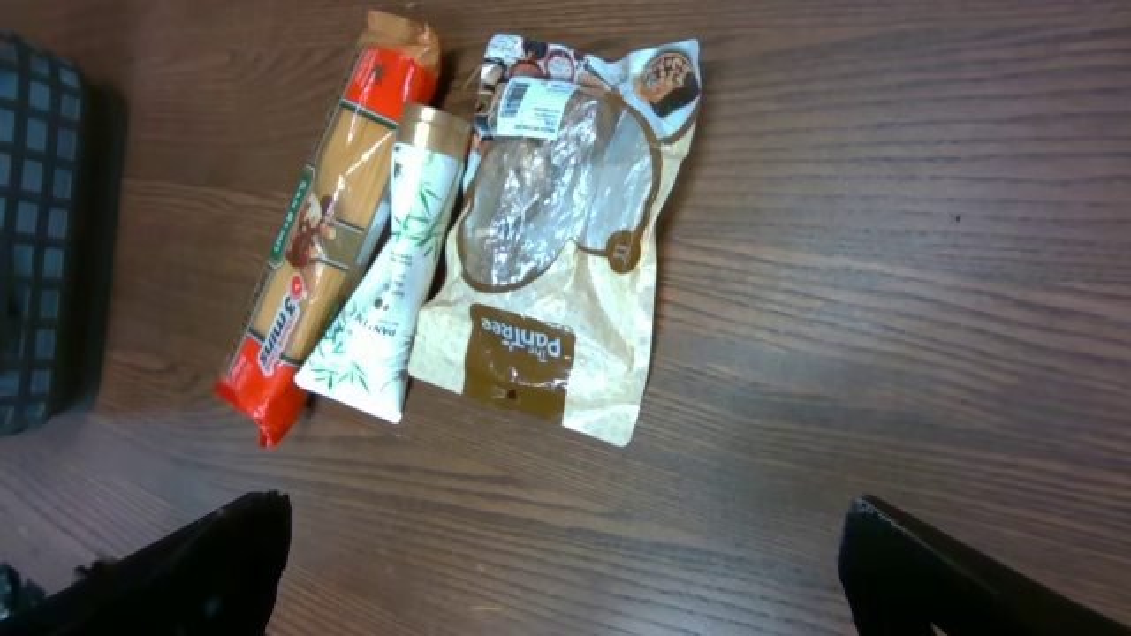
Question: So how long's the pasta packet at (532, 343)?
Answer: 21.8 centimetres

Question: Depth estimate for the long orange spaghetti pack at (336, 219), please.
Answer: 35.9 centimetres

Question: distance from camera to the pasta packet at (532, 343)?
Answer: 34.5 centimetres

